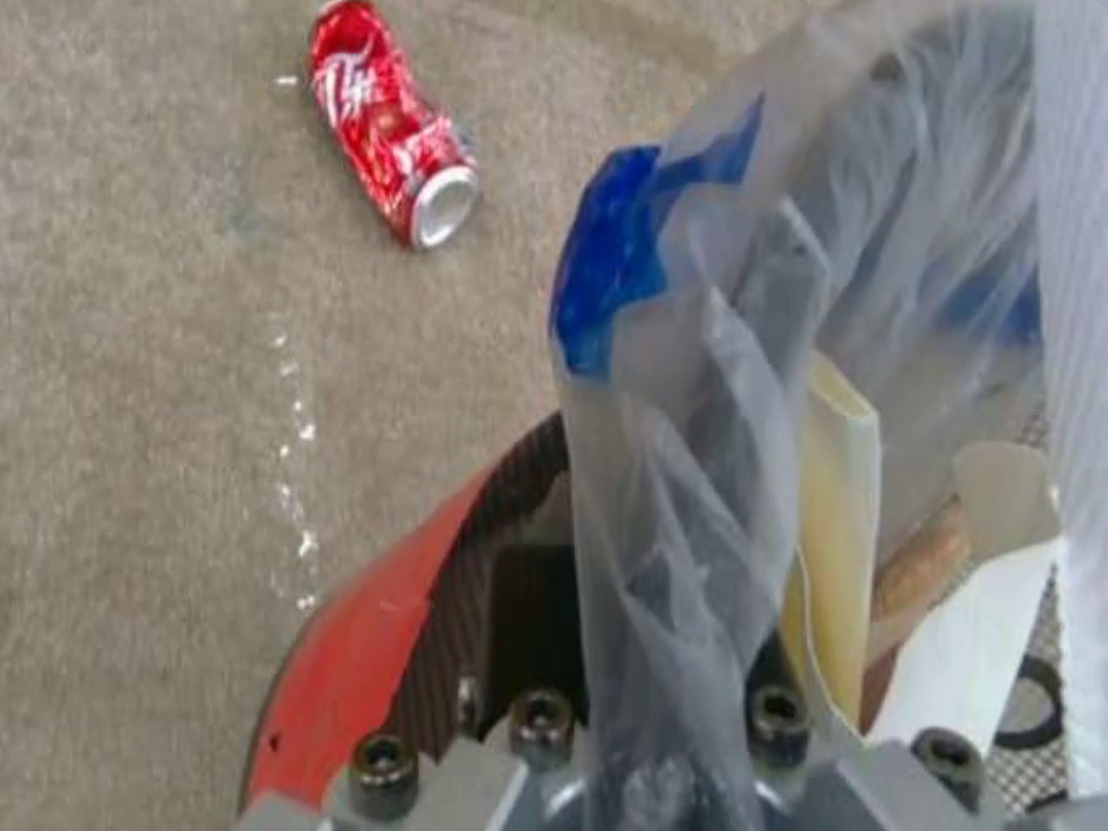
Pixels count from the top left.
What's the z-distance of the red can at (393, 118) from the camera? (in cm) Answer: Approximately 52.5 cm.
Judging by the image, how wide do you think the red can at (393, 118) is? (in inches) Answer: It's about 2.4 in across.
